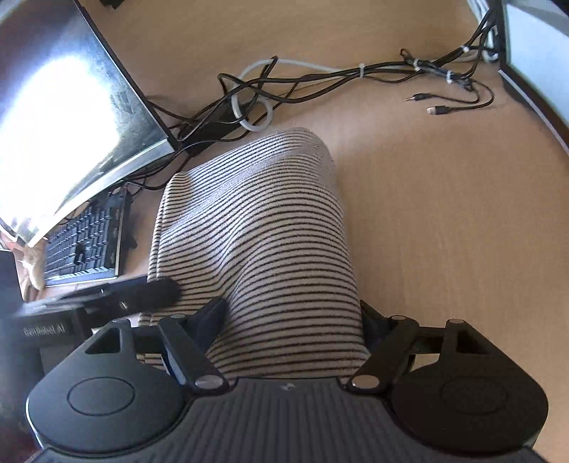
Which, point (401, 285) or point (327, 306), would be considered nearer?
point (327, 306)

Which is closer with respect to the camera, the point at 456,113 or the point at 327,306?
the point at 327,306

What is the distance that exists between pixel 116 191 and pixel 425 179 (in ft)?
1.435

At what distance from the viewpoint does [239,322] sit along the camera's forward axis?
0.385 ft

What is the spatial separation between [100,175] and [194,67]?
212mm

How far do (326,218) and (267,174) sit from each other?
0.145 feet

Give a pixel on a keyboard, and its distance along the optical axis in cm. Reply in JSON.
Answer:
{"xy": [82, 245], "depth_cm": 35.5}

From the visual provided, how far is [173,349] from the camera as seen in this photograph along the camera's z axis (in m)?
0.069

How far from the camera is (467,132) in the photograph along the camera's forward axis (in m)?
0.203

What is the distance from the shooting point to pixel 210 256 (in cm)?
14.2

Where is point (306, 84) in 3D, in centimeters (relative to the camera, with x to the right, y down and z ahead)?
(2.5, -22.9, 33.3)

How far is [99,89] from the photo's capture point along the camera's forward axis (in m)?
0.167

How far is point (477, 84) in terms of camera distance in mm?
218

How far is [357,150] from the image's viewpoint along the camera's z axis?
0.249 metres

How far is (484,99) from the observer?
209 millimetres

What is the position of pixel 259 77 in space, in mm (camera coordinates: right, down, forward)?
(-36, -206, 283)

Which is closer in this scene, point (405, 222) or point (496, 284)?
point (496, 284)

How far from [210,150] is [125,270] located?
0.210 m
